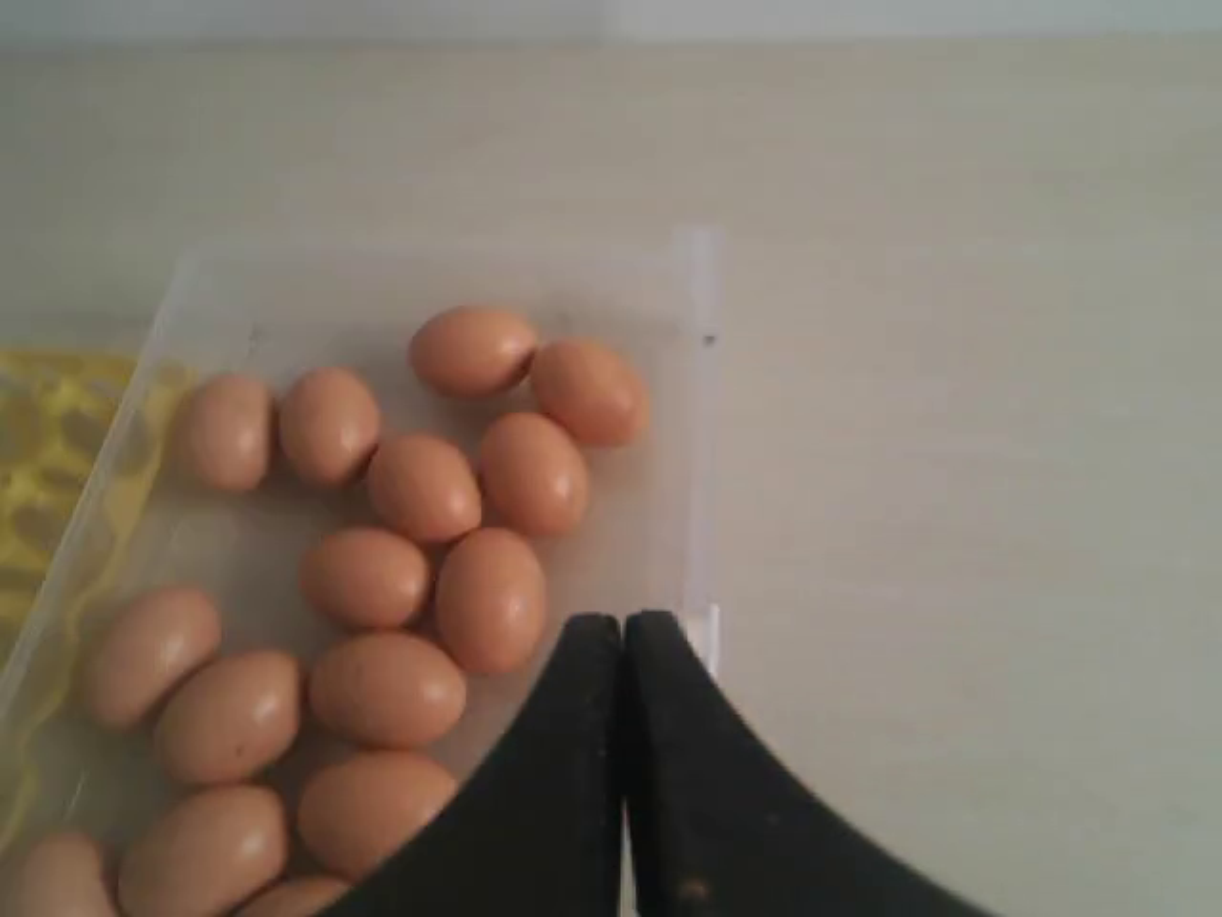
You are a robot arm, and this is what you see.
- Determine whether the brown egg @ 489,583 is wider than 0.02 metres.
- Yes.
